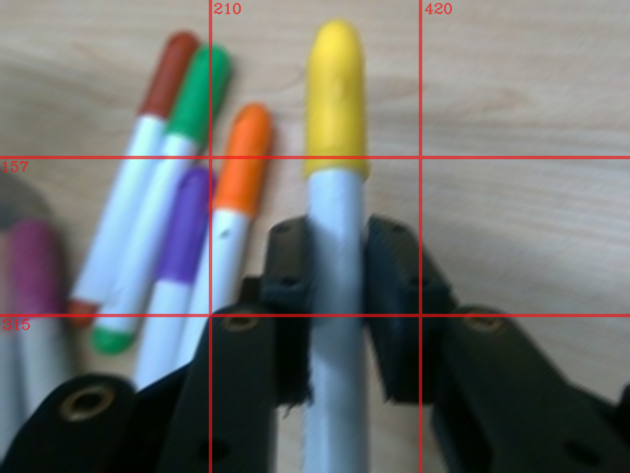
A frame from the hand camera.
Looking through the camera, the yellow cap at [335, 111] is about 111 mm away.
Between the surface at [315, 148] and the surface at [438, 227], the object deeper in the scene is the surface at [438, 227].
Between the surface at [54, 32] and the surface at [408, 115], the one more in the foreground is the surface at [408, 115].
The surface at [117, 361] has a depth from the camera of 165 mm.
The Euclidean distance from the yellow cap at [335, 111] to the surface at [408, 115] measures 66 mm.
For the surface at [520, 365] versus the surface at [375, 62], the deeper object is the surface at [375, 62].
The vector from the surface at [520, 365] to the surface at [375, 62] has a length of 147 mm.
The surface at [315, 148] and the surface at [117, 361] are 120 mm apart.
